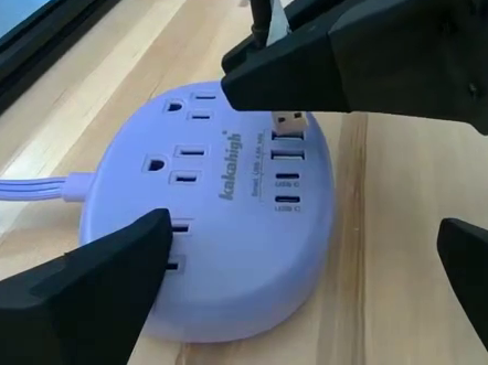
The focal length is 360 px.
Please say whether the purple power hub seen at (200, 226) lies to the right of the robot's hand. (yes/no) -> no
